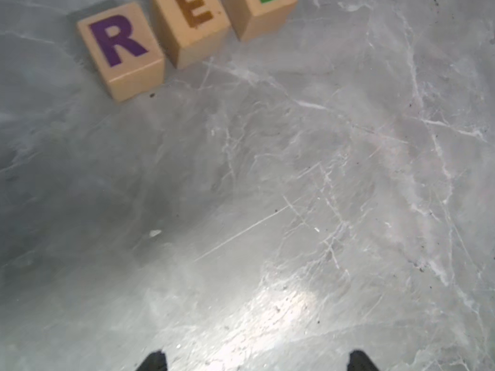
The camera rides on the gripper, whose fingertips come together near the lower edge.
1. The wooden block @ (188,11): how far in front of the fingers, along the direction the hand points? I need it in inches. Reply in plain English.
Along the tool axis, the wooden block @ (188,11) sits beyond the tool tip by 4.5 inches.
2. Which way, and how far, should the hand shift sideways to be centered on the wooden block @ (188,11)? I need it in inches. Reply in plain English.
Taken left-right from the claw, the wooden block @ (188,11) is located 1.5 inches left.
